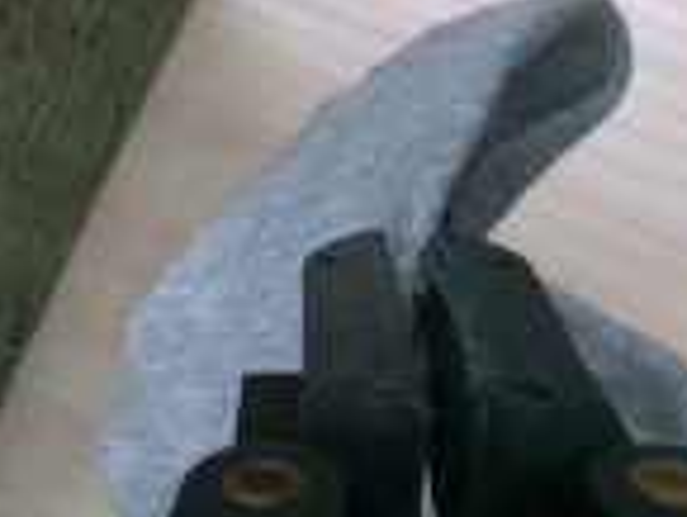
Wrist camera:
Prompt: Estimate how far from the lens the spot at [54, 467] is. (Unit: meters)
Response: 0.267

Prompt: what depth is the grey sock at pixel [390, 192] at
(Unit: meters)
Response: 0.133

